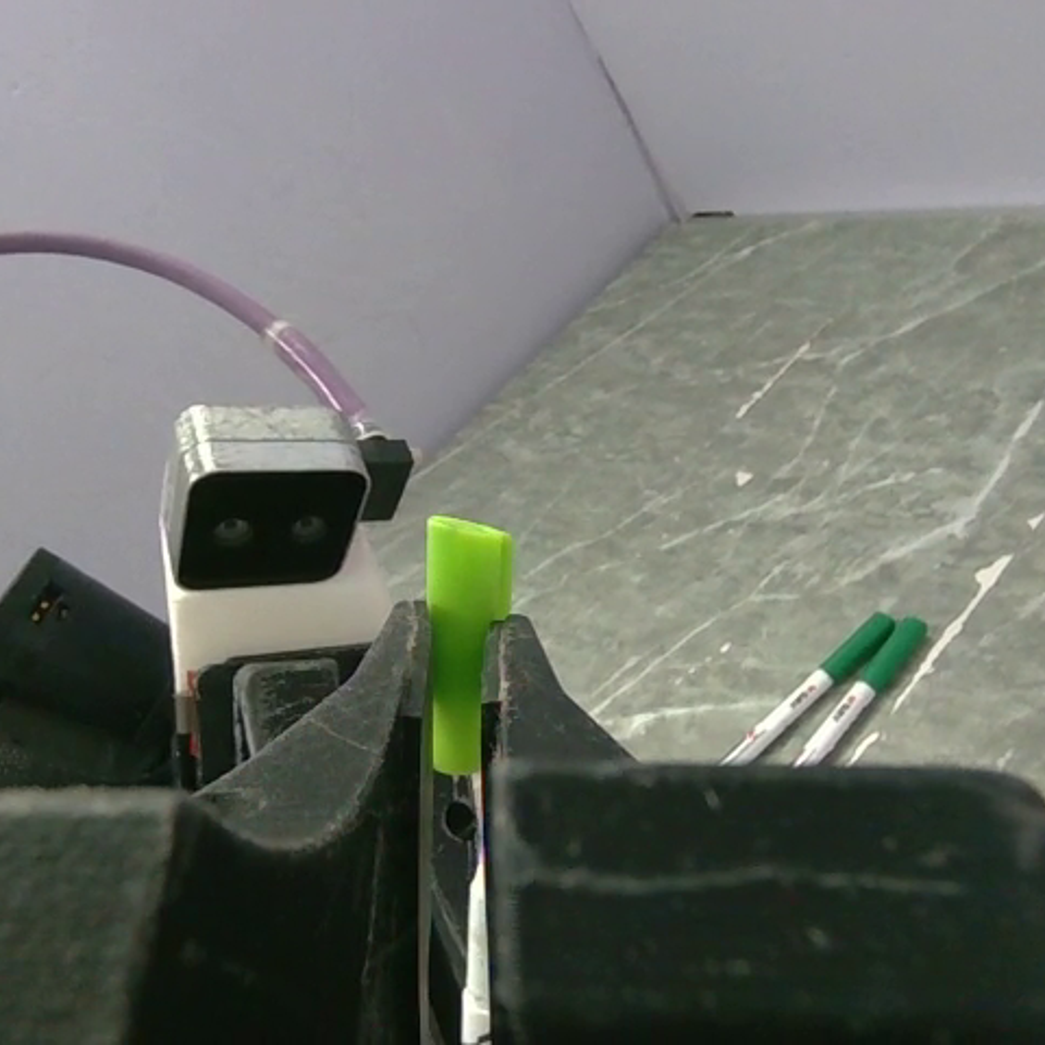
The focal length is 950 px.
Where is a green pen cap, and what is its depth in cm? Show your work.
Location: (863, 643)
Edge pixels: (830, 675), (892, 617)
Apparent size = √((892 − 830)² + (675 − 617)²) = 85 px
Actual size ≈ 4.2 cm
Distance from the camera = focal length × actual size / apparent size = 950 × 4.2 / 85 = 46.9 cm
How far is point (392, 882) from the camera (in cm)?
9.4
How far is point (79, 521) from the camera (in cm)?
72.2
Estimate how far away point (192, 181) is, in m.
0.712
